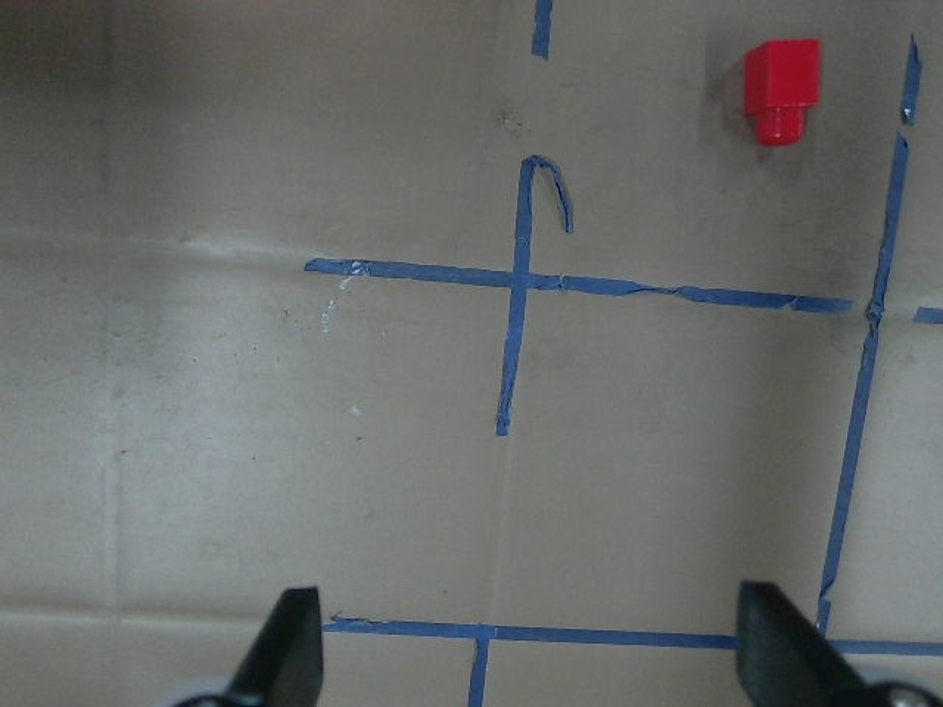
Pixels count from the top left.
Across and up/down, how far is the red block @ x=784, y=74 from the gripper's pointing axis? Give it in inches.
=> right: 7 inches and up: 8 inches
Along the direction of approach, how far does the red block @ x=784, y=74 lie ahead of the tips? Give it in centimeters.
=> around 26 centimeters
